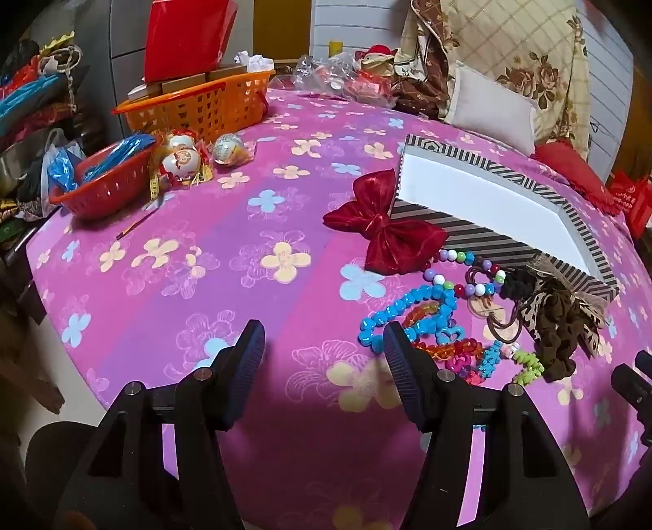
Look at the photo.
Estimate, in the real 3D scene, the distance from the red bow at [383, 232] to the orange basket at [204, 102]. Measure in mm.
336 mm.

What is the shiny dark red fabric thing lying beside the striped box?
A bow

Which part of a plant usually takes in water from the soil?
The roots

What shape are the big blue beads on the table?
Round

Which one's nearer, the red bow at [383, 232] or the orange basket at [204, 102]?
The red bow.

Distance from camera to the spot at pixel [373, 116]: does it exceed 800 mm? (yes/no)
No.

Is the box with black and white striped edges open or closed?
Open

